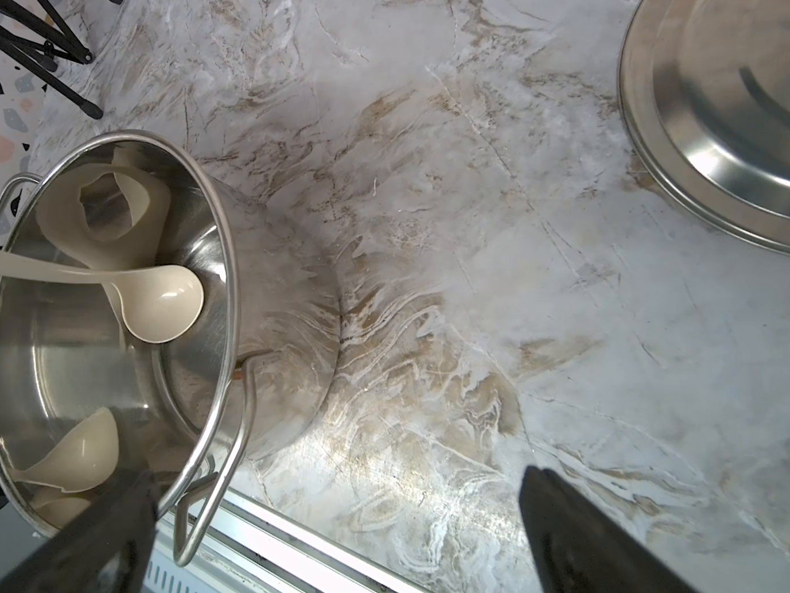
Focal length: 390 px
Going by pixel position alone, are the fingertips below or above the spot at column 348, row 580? Above
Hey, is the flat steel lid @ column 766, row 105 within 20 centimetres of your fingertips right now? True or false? false
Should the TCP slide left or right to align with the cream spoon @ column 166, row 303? Left!
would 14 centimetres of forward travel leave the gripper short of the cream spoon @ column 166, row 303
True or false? true
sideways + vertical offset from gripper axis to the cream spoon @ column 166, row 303 Left 20.3 centimetres, down 13.8 centimetres
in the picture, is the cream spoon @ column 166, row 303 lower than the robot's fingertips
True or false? False
